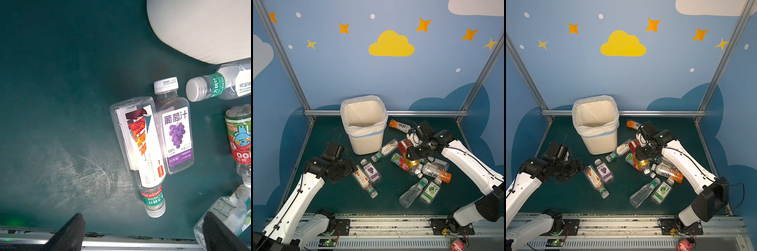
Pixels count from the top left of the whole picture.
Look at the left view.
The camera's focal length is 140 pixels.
Taken left-right from the claw, the white-and-orange-labelled bottle at (140, 147) is located 0.4 cm to the left.
For the fingertips to be even with the white-and-orange-labelled bottle at (140, 147), the arm must advance 10.4 cm.
Straight-line range from the fingertips to the purple grape bottle at (177, 134): 16.9 cm.
